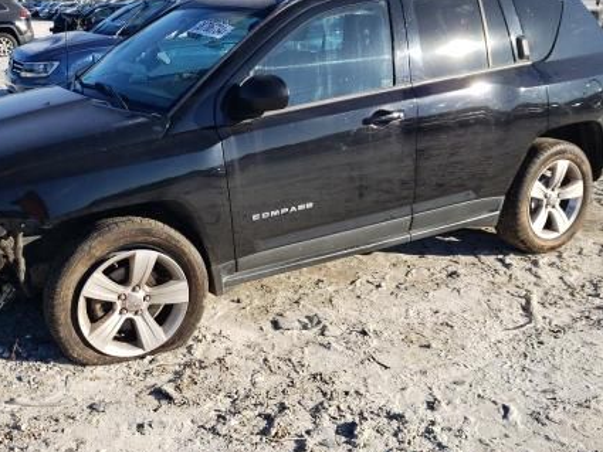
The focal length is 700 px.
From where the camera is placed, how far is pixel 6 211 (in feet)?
10.4

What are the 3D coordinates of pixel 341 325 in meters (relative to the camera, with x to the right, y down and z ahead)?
(0.22, 0.56, 4.01)

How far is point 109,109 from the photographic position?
3.75 m

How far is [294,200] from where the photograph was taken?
3.80 m

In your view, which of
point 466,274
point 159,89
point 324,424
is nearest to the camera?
point 324,424

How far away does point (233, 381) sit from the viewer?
3437 millimetres

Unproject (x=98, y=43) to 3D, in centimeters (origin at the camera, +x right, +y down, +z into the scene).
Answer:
(-282, -255, 946)

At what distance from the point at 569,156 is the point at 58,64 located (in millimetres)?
6617

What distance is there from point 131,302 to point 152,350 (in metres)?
0.30

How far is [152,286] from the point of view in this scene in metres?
3.55

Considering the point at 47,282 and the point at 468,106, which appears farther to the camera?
the point at 468,106

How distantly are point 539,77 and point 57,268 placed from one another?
3.26 m

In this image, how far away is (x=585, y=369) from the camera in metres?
3.64

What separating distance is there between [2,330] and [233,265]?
53.3 inches

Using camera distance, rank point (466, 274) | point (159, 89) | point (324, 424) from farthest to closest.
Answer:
1. point (466, 274)
2. point (159, 89)
3. point (324, 424)

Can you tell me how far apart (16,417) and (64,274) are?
0.67m

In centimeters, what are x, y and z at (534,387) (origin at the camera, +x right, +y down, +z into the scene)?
(110, 76, 346)

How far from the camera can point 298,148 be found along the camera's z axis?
374 cm

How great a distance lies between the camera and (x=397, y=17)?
4.12 m

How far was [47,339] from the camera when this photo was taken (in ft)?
12.3

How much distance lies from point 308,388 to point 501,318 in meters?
1.38

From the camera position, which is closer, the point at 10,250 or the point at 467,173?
the point at 10,250

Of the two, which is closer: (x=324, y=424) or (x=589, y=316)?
(x=324, y=424)
